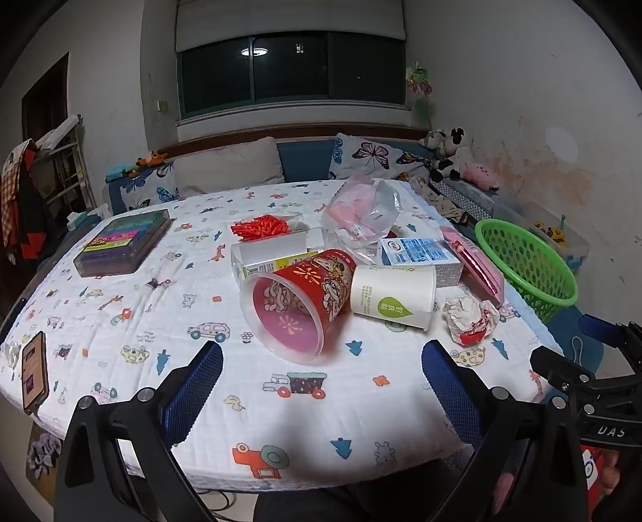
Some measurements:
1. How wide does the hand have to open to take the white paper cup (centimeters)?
About 5 cm.
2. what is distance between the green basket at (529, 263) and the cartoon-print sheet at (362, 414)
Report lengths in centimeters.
About 56 cm.
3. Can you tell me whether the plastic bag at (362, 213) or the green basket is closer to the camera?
The plastic bag.
